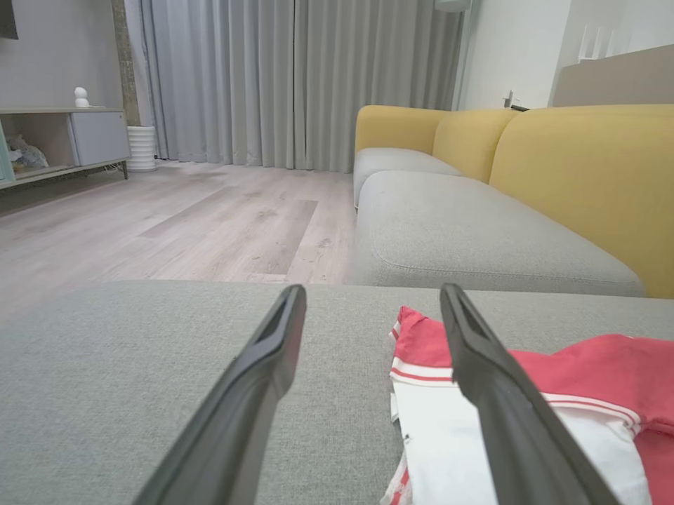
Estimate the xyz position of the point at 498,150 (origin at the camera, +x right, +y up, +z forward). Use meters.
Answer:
(0.728, 0.464, 1.503)

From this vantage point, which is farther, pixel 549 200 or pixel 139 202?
pixel 139 202

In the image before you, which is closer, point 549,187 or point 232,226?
point 549,187

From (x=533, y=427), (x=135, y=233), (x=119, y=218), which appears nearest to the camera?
(x=533, y=427)

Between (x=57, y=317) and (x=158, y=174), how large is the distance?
292.3cm

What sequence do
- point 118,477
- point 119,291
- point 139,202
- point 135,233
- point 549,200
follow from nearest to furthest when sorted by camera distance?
point 118,477 → point 119,291 → point 549,200 → point 135,233 → point 139,202

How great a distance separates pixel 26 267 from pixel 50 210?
0.803 meters

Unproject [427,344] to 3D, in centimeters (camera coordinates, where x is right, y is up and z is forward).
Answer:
(7.1, -7.2, 26.1)

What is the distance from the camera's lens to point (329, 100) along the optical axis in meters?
3.452

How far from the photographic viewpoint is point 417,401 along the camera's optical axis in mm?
221

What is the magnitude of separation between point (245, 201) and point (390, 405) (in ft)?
7.204

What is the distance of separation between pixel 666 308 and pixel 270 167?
11.734 feet

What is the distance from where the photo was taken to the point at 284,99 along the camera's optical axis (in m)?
3.465

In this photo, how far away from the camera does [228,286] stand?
1.414 feet

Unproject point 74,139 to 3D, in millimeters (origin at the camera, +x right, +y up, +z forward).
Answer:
(-1560, 674, 2167)

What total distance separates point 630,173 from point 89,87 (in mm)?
3306

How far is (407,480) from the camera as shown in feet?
0.590

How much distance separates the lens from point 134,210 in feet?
6.479

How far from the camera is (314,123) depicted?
11.598ft

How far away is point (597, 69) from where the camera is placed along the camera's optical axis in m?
1.288

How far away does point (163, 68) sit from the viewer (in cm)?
341.9

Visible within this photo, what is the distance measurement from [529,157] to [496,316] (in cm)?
108.8

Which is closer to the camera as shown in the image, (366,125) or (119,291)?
(119,291)
